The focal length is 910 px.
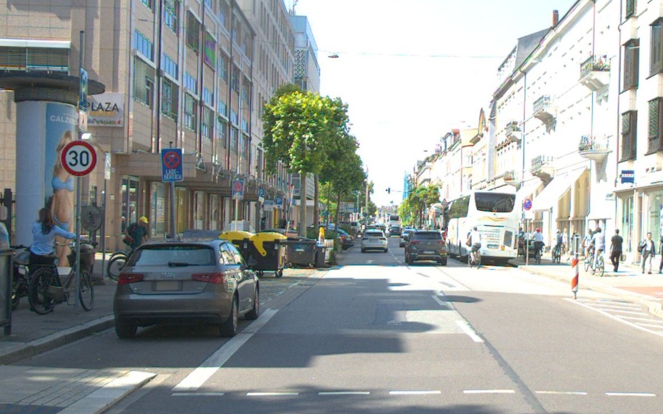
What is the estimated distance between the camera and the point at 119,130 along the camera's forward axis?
40570mm

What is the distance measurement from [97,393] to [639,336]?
8993 mm

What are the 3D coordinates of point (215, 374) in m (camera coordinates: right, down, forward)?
(-1.28, 1.78, 10.29)

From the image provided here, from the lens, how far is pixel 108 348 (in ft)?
41.5

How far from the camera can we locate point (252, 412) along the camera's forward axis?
8.03 m

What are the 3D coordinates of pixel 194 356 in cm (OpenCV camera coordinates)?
(-172, 180, 1172)

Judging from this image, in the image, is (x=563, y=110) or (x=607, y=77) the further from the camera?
(x=563, y=110)

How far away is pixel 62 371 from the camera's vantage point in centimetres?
1002

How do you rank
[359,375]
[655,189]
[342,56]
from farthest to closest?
[342,56]
[655,189]
[359,375]

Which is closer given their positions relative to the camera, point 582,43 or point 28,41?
point 28,41

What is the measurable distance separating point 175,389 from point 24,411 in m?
1.76

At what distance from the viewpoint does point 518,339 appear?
13.3m

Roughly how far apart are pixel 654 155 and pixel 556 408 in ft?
109

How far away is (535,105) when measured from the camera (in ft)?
210

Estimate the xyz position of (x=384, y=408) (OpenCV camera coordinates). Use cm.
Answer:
(47, 171, 813)

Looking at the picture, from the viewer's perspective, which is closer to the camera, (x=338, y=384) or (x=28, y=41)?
(x=338, y=384)

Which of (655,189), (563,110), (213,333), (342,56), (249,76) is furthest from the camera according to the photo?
(249,76)

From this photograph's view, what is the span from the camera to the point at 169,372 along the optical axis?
10416 mm

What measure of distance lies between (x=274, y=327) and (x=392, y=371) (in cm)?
495

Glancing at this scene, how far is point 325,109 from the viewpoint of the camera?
133ft

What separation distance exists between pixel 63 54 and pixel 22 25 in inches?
82.8

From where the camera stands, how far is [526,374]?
10006 mm

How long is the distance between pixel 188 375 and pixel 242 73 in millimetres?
65366
